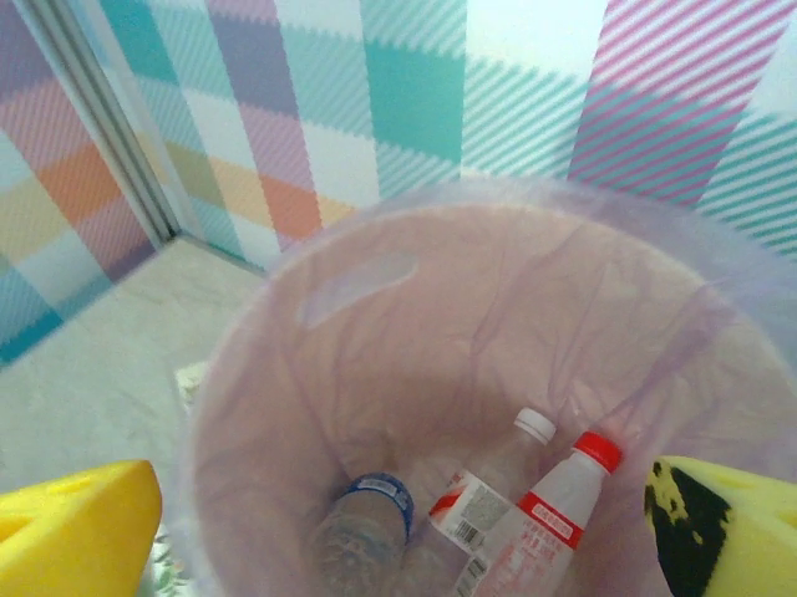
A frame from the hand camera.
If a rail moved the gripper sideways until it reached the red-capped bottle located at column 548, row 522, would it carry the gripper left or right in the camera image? right
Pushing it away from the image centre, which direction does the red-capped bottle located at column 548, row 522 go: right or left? right
